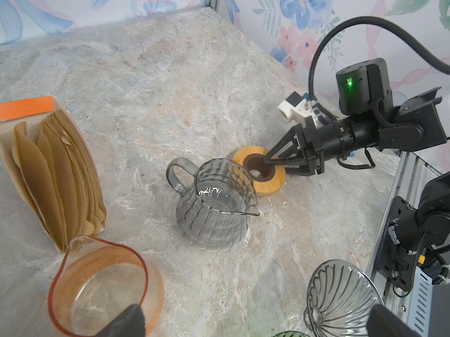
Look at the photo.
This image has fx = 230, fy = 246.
Toward which side edge of the image should the open pack at pixel (50, 171) be moved to line up with the gripper? -> right
To line the gripper up with the orange pitcher at pixel (104, 285) along the image's horizontal axis, should it move left or right? -> left
The open pack at pixel (50, 171) remains still. In the picture, must the orange pitcher at pixel (104, 285) travel down or up to get to it? -> up
